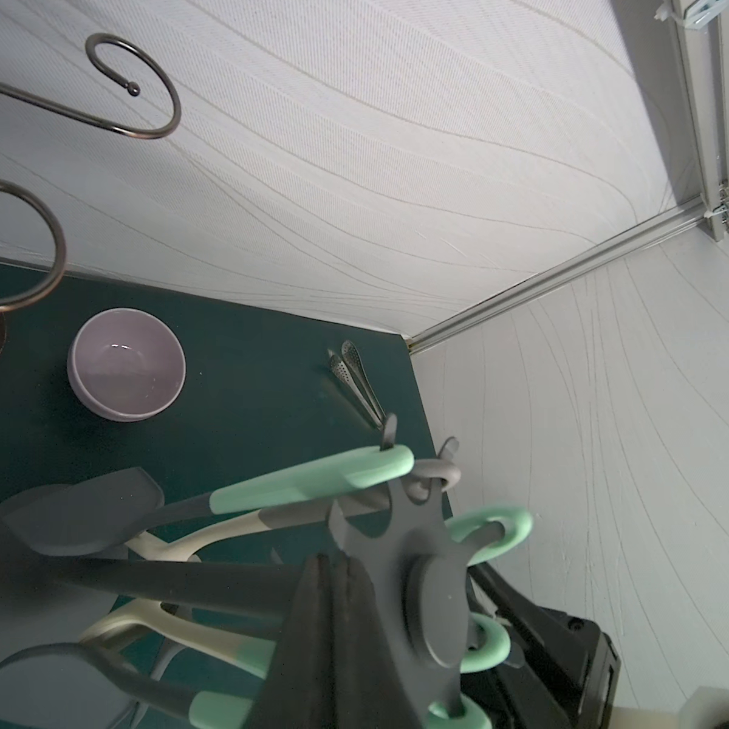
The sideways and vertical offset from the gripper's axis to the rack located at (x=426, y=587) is 2.5 centimetres right and 1.6 centimetres down.
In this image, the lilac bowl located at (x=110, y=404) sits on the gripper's left.
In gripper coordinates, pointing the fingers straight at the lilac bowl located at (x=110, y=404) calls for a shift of 23.8 centimetres left and 15.6 centimetres down.
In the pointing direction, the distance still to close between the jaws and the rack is 1.1 centimetres.
